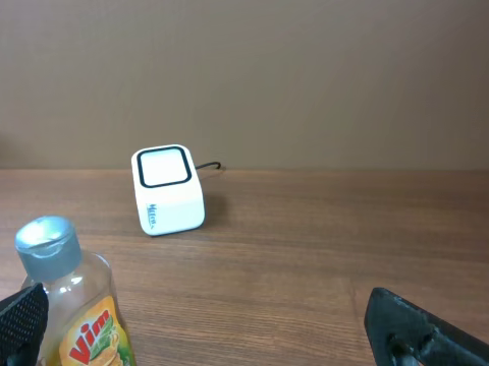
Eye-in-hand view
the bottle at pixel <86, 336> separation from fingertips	13.0 centimeters.
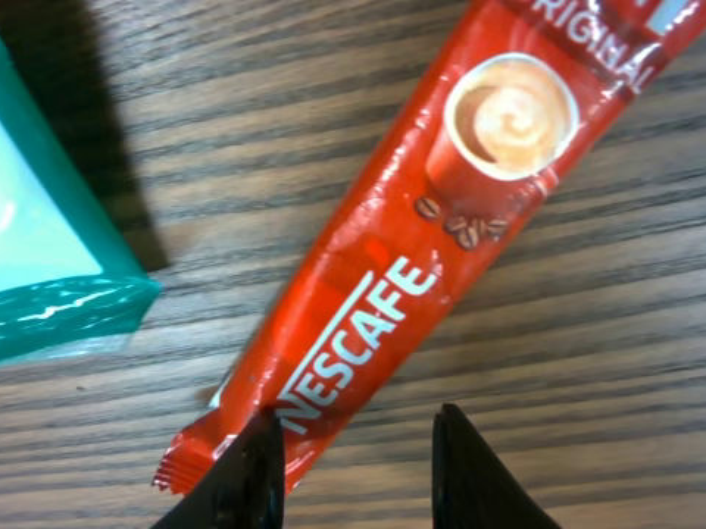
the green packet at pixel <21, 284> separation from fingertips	6.8 centimeters.
